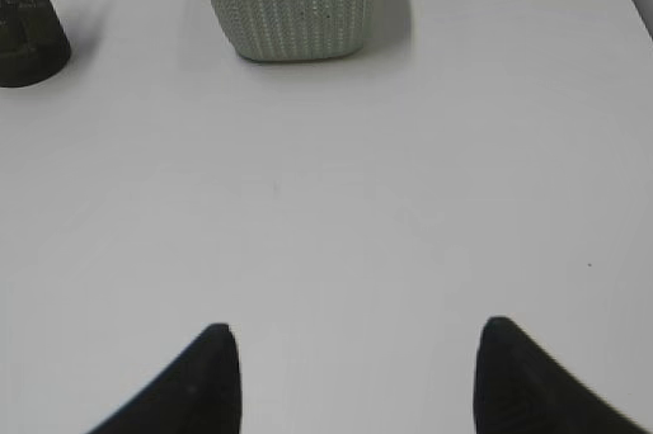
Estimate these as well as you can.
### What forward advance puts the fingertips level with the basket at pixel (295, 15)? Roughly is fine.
42 centimetres

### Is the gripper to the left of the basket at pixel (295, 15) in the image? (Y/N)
N

